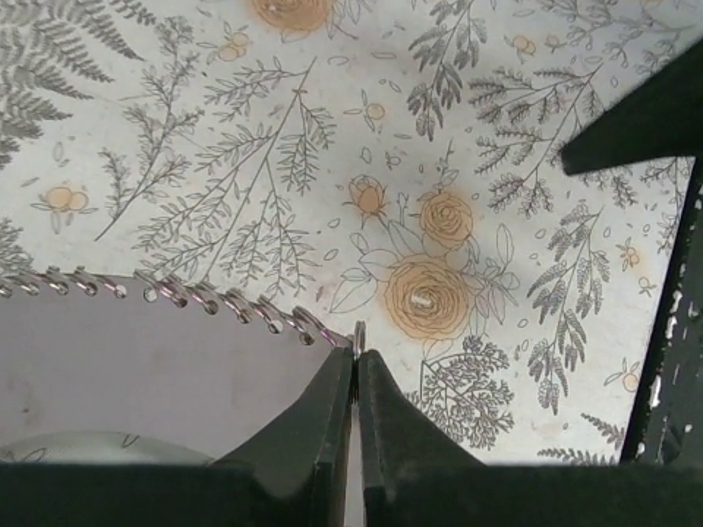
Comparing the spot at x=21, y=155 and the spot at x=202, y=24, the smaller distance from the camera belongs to the spot at x=21, y=155.
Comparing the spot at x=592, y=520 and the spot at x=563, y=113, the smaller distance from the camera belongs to the spot at x=592, y=520.
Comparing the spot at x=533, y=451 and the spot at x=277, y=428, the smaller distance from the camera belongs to the spot at x=277, y=428.
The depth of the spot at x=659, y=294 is 28 cm.
